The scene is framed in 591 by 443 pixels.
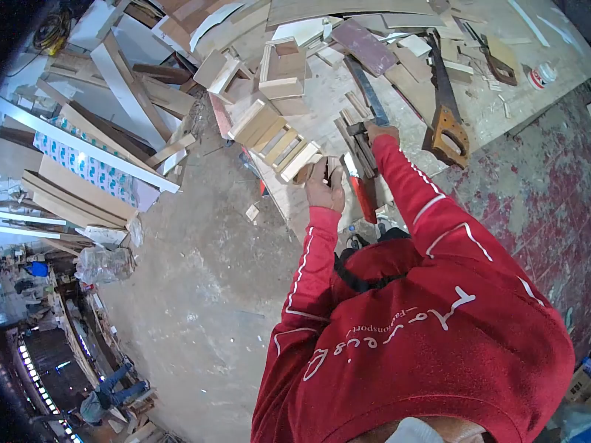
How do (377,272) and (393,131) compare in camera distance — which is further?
(393,131)

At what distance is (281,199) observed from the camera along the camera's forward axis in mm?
640

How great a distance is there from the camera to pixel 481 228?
233 millimetres

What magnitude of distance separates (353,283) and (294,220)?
27.7 cm

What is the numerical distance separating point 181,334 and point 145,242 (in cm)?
93.6

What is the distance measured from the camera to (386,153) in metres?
0.416

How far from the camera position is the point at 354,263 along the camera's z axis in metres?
0.509

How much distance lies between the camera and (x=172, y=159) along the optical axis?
164.7 centimetres

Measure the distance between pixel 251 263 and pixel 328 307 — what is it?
47.57 inches

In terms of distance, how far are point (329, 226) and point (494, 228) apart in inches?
45.98

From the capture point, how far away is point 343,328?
281 millimetres

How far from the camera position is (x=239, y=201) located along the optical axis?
60.51 inches

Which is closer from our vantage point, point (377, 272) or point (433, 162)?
point (377, 272)

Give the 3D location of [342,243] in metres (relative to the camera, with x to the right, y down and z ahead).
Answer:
(0.269, 0.126, 1.287)

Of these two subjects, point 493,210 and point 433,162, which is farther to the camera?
point 493,210

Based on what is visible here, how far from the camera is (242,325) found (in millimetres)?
1568

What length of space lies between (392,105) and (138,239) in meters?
2.318

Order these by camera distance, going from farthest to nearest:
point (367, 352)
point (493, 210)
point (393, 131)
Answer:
1. point (493, 210)
2. point (393, 131)
3. point (367, 352)

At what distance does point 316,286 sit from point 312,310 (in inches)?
1.89

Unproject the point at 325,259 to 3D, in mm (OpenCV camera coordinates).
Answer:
(56, 70, 415)

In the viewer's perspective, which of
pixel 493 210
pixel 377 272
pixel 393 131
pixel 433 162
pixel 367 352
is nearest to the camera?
pixel 367 352

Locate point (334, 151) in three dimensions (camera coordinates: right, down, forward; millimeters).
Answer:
(101, -187, 580)

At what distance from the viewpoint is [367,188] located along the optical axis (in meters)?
0.562
